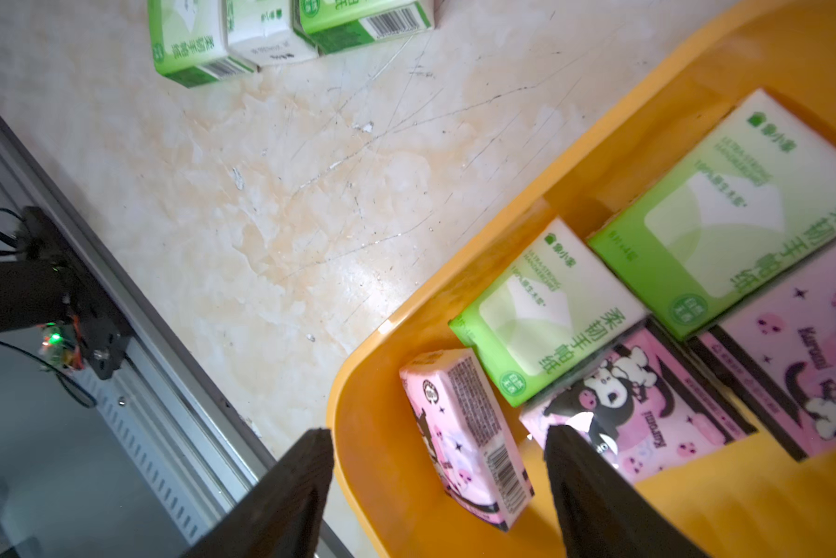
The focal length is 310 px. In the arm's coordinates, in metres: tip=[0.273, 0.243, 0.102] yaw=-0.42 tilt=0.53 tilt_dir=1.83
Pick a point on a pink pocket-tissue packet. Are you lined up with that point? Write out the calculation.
Pink pocket-tissue packet: pixel (463, 435)
Spot straight below the gripper: (472, 387)
Gap right in the picture ≈ -0.003 m
Gap up in the picture ≈ -0.019 m
Picture right, in the arm's axes = (cos(yaw), sin(yaw)) = (cos(-0.42), sin(-0.42)) = (0.913, -0.408)
Picture up, in the arm's axes = (-sin(yaw), cos(yaw)) = (0.408, 0.913)
Move = gap right × picture right + gap up × picture up = -0.003 × (0.913, -0.408) + (-0.019) × (0.408, 0.913) = (-0.010, -0.016) m
New position = tip + move = (0.273, 0.243) + (-0.010, -0.016) = (0.263, 0.227) m
Distance to move = √((-0.010)² + (-0.016)²) = 0.019 m
Lined up (within 0.02 m)? 0.019 < 0.02, so yes
